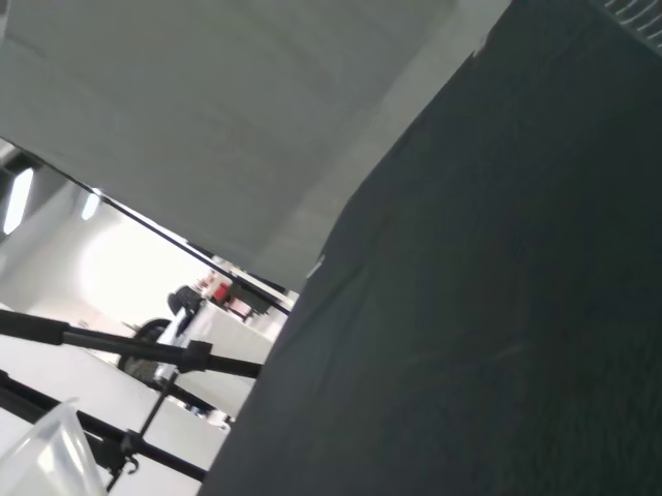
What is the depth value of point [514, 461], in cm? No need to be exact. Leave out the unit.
21
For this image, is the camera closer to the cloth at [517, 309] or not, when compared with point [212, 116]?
Yes
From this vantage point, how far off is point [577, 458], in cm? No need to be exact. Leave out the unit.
18
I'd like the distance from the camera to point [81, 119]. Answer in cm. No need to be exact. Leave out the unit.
202
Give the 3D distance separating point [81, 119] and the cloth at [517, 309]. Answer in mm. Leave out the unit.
2008
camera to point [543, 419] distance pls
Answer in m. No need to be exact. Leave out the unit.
0.21
